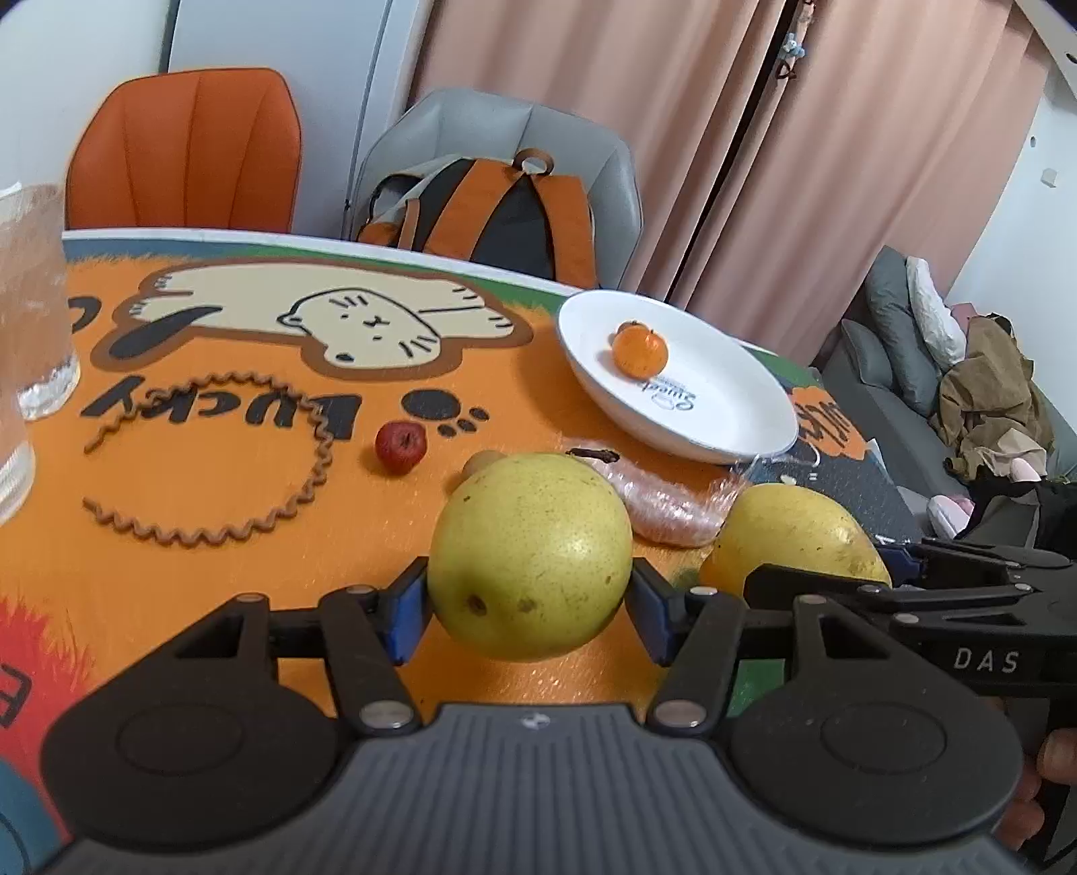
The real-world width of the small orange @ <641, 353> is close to 0.044 m.
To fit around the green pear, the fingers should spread 0.054 m.
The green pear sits 0.116 m from the camera.
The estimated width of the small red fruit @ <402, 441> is 0.027 m.
